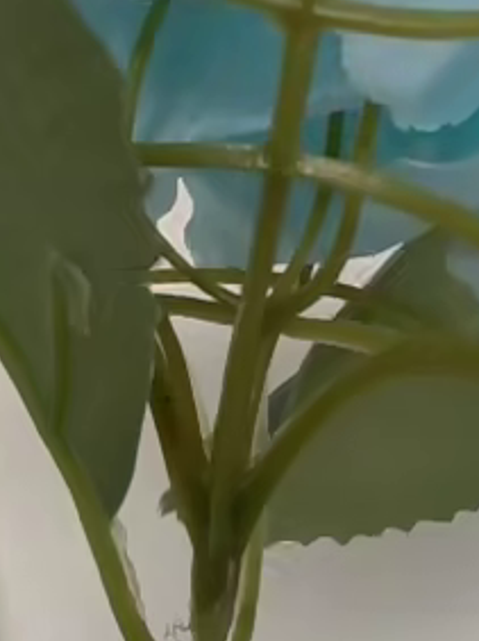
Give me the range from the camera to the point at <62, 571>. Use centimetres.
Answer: The camera is 35.8 centimetres from the point at <62, 571>.
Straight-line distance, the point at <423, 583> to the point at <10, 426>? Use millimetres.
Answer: approx 191 millimetres
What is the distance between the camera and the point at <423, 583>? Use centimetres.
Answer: Around 39.3 centimetres.
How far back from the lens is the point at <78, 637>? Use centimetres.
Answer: I'd say 36.3 centimetres.
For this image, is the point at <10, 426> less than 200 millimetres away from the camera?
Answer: Nope
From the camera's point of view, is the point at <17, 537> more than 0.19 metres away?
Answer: Yep
